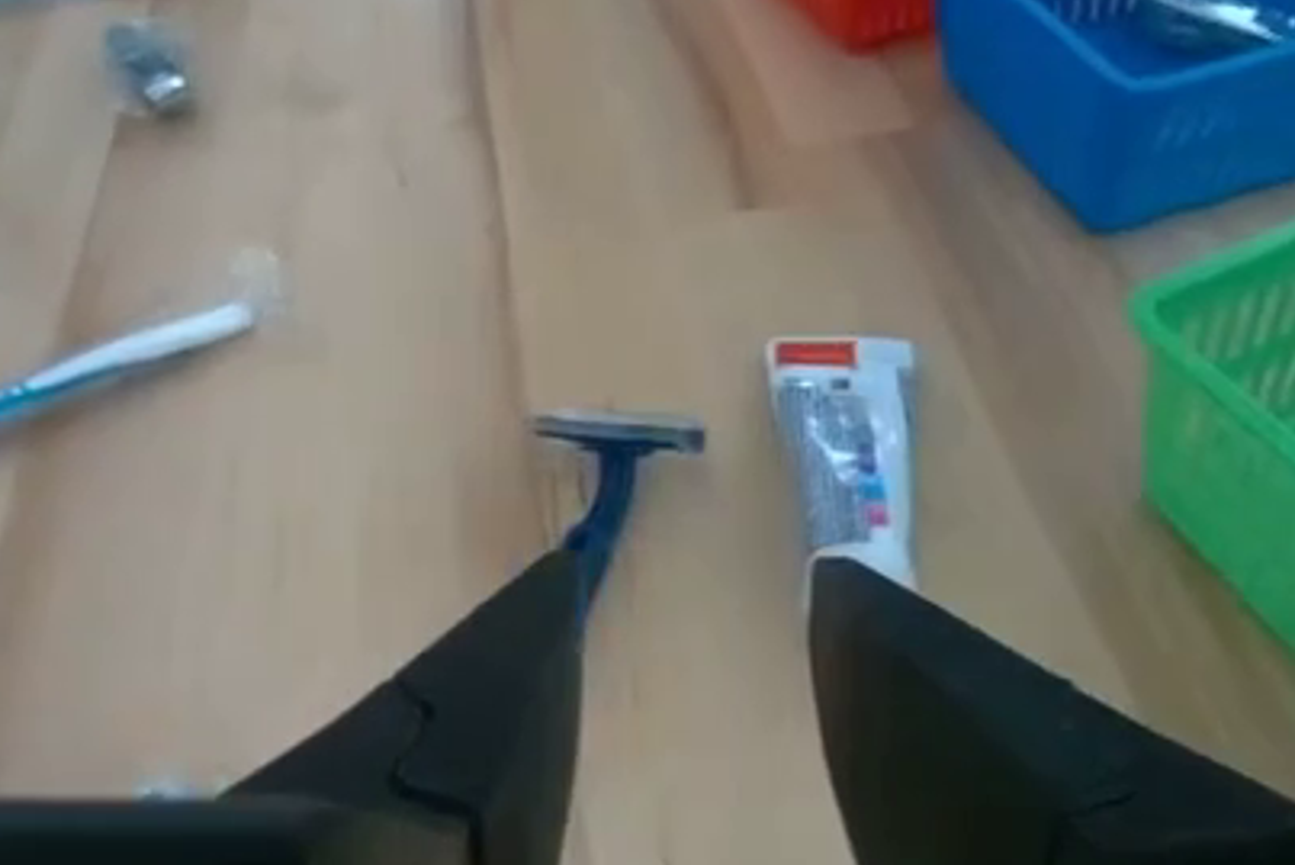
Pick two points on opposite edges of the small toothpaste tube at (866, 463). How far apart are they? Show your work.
Physical span ≈ 2.6 cm
Endpoints: (792, 463), (910, 463)
Apparent span = 910 - 792 = 118 px
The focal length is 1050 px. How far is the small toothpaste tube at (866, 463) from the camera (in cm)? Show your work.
Distance from the camera = focal length · physical span / apparent span = 1050 · 2.6 / 118 = 23.1 cm
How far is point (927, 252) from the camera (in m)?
0.296
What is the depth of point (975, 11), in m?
0.301
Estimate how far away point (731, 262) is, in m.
0.302
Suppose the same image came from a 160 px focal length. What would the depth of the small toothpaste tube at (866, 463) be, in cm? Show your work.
Distance from the camera = focal length · physical span / apparent span = 160 · 2.6 / 118 = 3.5 cm
